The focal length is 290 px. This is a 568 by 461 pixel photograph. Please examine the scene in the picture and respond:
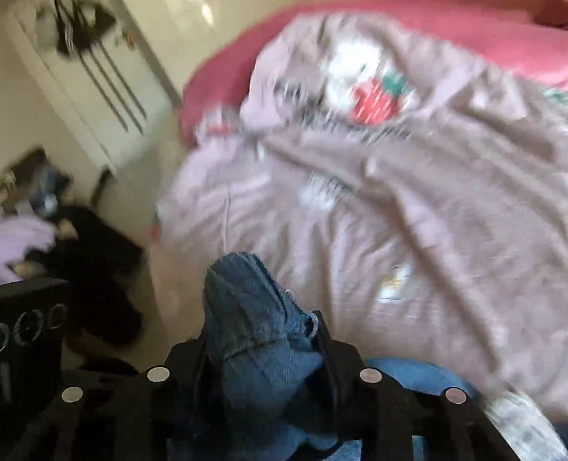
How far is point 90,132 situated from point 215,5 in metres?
1.531

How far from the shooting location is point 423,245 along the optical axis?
0.750ft

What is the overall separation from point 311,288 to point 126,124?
2.573 m

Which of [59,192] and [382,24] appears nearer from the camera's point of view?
[382,24]

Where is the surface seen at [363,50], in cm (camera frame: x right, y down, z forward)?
(13.1, -28.6, 38.8)

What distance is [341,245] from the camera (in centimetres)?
26.8

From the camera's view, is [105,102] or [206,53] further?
[105,102]

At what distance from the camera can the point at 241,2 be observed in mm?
1516

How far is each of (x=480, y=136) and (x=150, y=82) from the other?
2461 mm

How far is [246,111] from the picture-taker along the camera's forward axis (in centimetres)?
39.4

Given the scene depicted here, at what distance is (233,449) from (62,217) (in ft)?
3.458

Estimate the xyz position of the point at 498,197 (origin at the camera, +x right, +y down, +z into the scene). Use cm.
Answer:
(21.1, -3.6, 22.7)

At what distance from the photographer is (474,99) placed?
319mm

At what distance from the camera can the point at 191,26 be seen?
1.530 m

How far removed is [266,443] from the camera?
2.98 inches

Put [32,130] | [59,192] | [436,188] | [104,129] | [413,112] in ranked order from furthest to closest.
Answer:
[104,129]
[32,130]
[59,192]
[413,112]
[436,188]

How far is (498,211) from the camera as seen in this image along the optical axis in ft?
0.716
